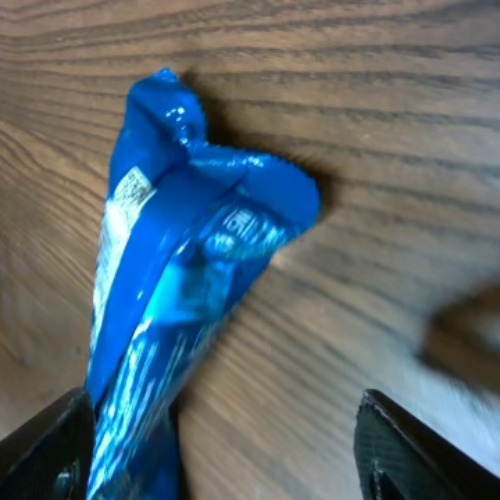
Operator: Determine the vertical component, in the gripper camera image, of the long packet @ (209, 203)'s offset from the gripper's pointing line. Answer in a sentence.
Robot: In the wrist camera image, the vertical offset of the long packet @ (209, 203) from the gripper's pointing line is 3.7 centimetres up.
Operator: Which way is the long packet @ (209, 203) from the fingertips, left or right, and how far? Answer in a sentence.
Robot: With respect to the gripper tips, the lateral displacement of the long packet @ (209, 203) is 0.3 centimetres left.
Operator: the white barcode label @ (135, 192) relative to the jaws, all three axes please
Answer in a sentence.
Robot: The three-part move needed to put the fingertips on the white barcode label @ (135, 192) is 2.1 centimetres left, 3.7 centimetres up and 3.5 centimetres forward.
